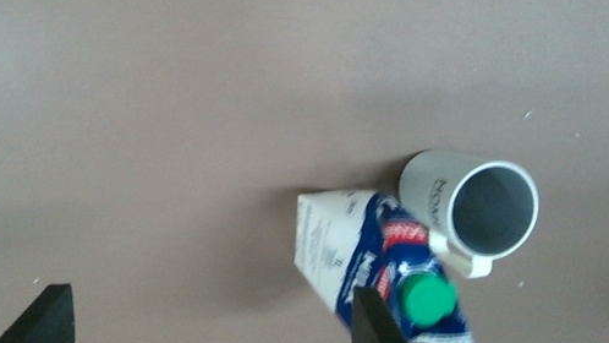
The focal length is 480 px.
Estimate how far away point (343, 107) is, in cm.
46.4
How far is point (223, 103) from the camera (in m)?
0.45
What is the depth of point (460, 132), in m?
0.48
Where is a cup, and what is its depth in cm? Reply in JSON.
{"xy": [476, 203], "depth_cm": 46.0}
